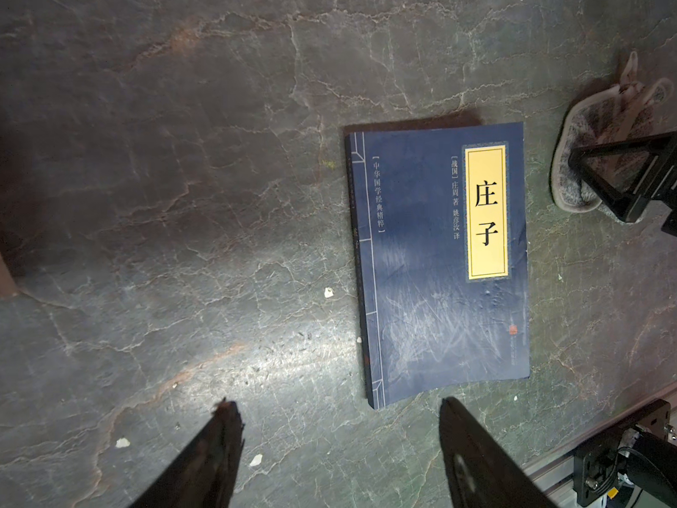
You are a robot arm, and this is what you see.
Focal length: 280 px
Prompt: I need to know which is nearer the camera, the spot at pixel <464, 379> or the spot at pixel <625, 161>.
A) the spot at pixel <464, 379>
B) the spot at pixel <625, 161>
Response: A) the spot at pixel <464, 379>

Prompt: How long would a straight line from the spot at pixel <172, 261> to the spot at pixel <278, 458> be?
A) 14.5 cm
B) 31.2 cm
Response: A) 14.5 cm

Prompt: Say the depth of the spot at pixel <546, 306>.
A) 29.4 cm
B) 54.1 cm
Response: A) 29.4 cm

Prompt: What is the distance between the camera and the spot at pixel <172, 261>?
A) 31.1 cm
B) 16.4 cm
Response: B) 16.4 cm

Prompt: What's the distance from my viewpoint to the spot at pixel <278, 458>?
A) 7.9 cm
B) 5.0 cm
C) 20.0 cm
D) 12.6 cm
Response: C) 20.0 cm

